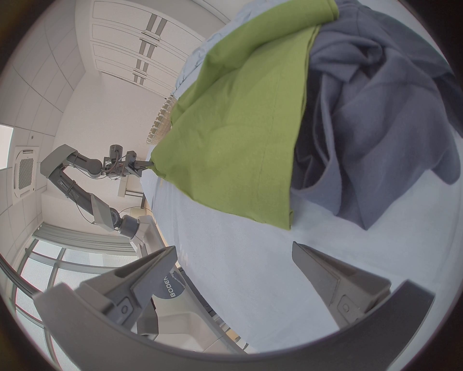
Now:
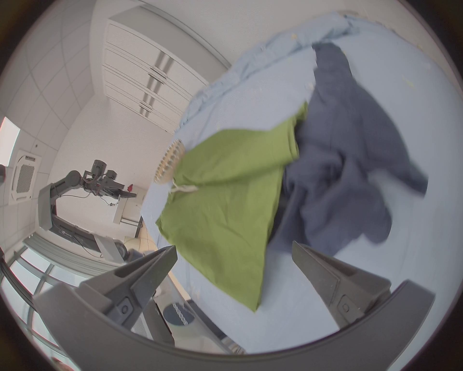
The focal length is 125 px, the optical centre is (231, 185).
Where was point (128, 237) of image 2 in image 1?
[134, 208]
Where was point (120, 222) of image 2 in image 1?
[124, 194]
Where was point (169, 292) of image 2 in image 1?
hidden
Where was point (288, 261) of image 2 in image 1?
[308, 215]
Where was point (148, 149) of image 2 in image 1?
[146, 118]
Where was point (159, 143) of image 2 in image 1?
[156, 110]
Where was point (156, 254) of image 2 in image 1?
on the gripper
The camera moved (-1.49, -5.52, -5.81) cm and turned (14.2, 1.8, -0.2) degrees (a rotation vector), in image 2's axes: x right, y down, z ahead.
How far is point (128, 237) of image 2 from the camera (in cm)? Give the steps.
Match in image 1: (134, 208)
Lens distortion: too large to triangulate
Depth by eye: about 254.4 cm
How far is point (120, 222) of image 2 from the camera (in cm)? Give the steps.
Match in image 1: (124, 194)
Lens distortion: too large to triangulate
Depth by eye: about 236.6 cm
